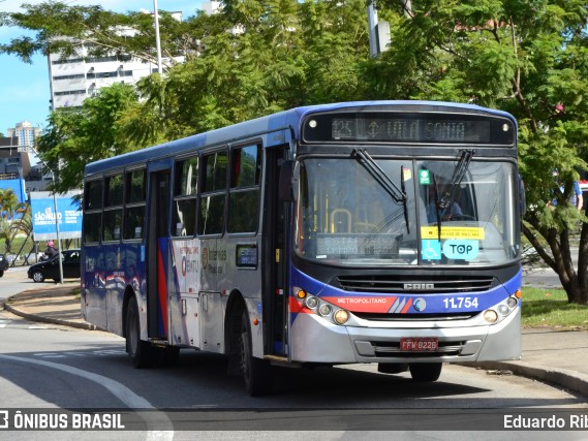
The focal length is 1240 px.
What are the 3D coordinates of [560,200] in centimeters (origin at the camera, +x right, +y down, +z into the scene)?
(434, -32, 2011)

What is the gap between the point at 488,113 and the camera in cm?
1271

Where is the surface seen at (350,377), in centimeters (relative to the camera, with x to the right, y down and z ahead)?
(70, 194, 1522)

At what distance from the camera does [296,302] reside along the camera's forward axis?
11.9m

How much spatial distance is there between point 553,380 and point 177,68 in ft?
60.9

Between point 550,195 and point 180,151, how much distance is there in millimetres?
6674

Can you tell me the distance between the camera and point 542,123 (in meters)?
20.5

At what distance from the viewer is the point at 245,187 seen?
44.4 feet

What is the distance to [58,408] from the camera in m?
12.8

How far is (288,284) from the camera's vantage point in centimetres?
1212

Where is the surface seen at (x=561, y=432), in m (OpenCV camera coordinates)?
(2.19, 1.74, 10.12)

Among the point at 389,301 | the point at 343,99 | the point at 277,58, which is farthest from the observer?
the point at 277,58

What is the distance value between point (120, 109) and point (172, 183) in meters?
23.2

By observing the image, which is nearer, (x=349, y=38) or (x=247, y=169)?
(x=247, y=169)

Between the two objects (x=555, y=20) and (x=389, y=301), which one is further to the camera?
(x=555, y=20)

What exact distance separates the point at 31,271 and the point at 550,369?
4839 centimetres

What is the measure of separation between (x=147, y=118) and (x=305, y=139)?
760 inches

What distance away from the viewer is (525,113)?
800 inches

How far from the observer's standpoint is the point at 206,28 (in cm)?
4014

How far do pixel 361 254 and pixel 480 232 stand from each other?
1.28 m

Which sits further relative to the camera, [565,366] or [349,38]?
[349,38]

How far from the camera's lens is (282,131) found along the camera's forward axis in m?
12.6

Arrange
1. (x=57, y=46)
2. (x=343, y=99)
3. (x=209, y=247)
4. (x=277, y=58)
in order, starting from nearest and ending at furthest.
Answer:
1. (x=209, y=247)
2. (x=343, y=99)
3. (x=277, y=58)
4. (x=57, y=46)
